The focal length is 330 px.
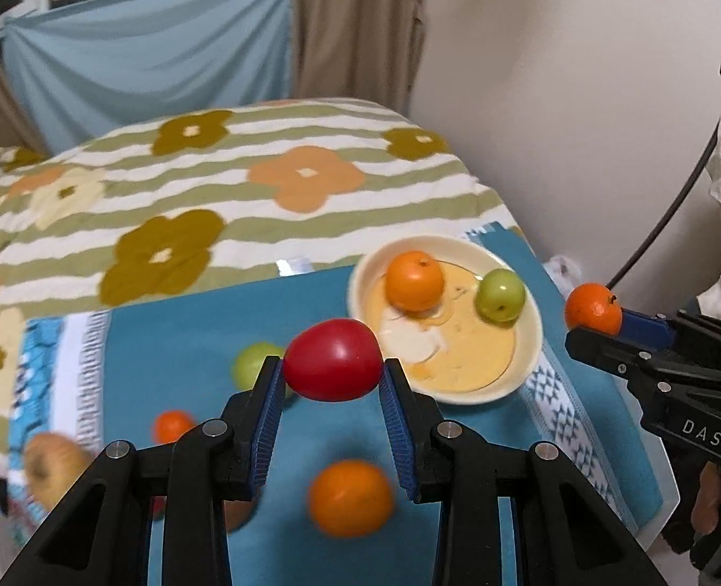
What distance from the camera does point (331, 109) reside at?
1.025 metres

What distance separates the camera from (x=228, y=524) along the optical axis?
0.567 ft

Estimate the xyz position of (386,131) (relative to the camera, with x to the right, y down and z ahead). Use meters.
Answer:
(0.094, -0.534, 1.005)

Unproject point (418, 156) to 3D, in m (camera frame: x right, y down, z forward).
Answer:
(0.175, -0.394, 0.896)

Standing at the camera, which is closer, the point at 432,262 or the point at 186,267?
the point at 432,262

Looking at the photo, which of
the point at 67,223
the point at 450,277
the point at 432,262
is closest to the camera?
the point at 432,262

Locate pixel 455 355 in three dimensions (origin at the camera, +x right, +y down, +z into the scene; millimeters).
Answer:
(91, 60, 305)

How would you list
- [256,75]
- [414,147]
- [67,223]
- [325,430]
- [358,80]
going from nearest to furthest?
1. [325,430]
2. [67,223]
3. [414,147]
4. [256,75]
5. [358,80]

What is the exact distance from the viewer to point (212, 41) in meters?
0.967

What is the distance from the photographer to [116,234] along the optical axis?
594 mm

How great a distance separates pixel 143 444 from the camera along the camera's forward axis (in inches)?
8.30

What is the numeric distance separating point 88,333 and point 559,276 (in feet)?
3.298

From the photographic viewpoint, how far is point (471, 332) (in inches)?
12.78

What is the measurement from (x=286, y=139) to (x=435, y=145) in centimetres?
45.5

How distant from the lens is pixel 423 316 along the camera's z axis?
330 millimetres

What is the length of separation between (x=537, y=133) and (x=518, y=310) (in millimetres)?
778

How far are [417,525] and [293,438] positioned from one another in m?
0.123

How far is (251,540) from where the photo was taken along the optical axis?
18.5 centimetres

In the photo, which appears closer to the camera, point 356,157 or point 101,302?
point 101,302

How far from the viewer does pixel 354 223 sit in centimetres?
70.6

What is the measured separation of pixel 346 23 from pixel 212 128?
0.695 meters

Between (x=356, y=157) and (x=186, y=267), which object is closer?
(x=186, y=267)

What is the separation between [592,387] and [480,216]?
536 mm
